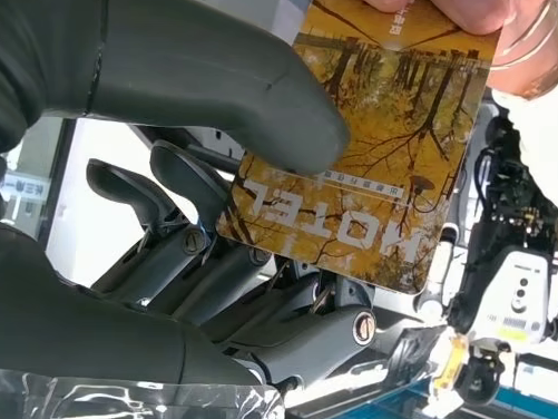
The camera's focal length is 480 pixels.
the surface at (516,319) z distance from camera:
5.3 ft
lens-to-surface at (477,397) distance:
5.8 ft
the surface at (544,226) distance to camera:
5.6 ft
